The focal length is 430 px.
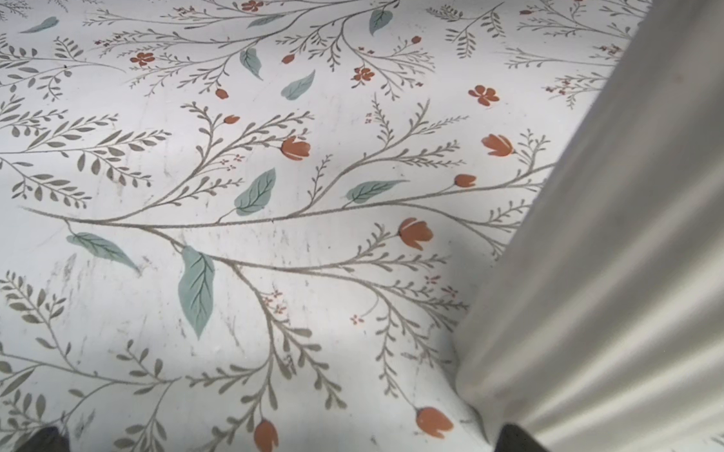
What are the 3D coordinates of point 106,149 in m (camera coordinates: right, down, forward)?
(-0.134, -0.038, 0.205)

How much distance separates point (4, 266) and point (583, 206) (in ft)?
0.678

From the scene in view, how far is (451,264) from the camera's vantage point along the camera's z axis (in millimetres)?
194

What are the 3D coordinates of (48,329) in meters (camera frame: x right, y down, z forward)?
(-0.122, 0.038, 0.150)

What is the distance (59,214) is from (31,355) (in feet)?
0.212

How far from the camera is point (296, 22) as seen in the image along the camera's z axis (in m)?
0.290

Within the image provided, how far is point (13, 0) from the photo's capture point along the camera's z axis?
27.5cm

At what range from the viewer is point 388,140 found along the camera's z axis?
233 mm

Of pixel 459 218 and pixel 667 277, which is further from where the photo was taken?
pixel 459 218

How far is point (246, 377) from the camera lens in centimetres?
15.4

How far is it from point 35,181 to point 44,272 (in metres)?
0.054

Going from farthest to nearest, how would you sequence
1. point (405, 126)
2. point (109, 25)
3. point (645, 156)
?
point (109, 25), point (405, 126), point (645, 156)

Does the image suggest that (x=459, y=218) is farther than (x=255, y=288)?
Yes

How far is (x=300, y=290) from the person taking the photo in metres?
0.177

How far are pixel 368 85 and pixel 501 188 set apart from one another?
0.094 m

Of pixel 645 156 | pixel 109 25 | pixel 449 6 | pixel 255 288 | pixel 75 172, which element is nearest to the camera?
pixel 645 156

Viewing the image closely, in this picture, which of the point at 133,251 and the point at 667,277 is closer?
the point at 667,277

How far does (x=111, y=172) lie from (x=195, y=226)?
0.057 meters

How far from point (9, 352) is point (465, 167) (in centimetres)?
21.2

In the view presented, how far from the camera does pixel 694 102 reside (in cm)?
7.1

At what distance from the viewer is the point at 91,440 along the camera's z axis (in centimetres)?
13.4

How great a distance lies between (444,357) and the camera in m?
0.170

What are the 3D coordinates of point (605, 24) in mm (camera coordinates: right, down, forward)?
(158, -128, 320)
